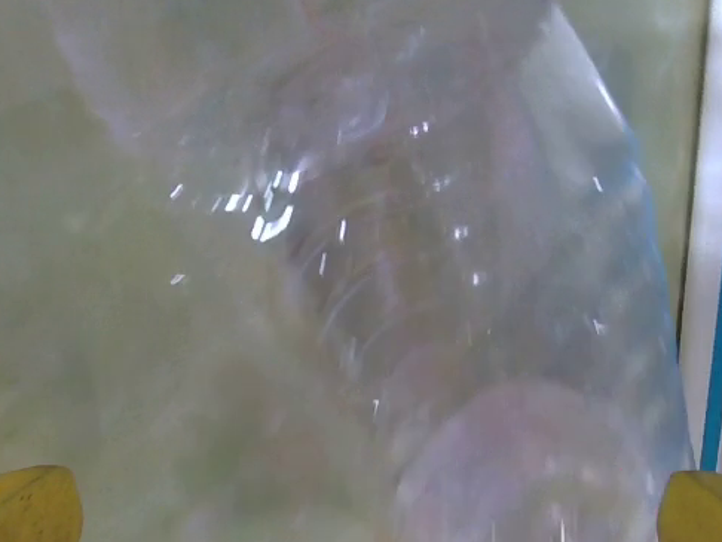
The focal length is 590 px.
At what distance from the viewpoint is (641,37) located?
0.551 feet

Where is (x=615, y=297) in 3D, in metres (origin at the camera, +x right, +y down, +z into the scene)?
(0.082, 0.009, 0.187)

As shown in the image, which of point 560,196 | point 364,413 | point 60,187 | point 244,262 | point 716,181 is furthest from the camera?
point 716,181

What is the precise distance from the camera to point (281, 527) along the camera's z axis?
0.436 feet

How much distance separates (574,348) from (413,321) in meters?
0.065

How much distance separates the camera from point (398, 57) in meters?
0.122

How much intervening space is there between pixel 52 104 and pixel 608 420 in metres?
0.186

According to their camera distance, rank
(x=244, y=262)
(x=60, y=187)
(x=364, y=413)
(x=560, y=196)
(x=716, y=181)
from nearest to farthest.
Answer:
(x=60, y=187) → (x=244, y=262) → (x=364, y=413) → (x=560, y=196) → (x=716, y=181)

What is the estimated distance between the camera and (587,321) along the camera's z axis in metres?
0.179

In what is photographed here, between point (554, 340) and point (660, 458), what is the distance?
8.7 centimetres

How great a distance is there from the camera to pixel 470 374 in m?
0.155

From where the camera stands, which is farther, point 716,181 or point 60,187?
point 716,181

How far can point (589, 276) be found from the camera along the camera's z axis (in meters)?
0.176

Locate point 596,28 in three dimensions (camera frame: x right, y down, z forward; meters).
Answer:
(0.063, -0.065, 0.156)

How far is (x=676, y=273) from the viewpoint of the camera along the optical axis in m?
0.209

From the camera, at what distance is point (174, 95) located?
0.321 feet

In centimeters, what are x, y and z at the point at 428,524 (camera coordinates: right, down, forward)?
(1.9, 7.1, 16.2)

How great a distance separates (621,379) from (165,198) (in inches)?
6.40

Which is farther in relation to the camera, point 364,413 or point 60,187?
point 364,413

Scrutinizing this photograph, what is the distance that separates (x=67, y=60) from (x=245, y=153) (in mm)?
32

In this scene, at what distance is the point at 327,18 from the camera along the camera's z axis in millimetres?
111

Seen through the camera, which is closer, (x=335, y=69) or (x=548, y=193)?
(x=335, y=69)

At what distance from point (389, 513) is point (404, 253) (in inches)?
2.77
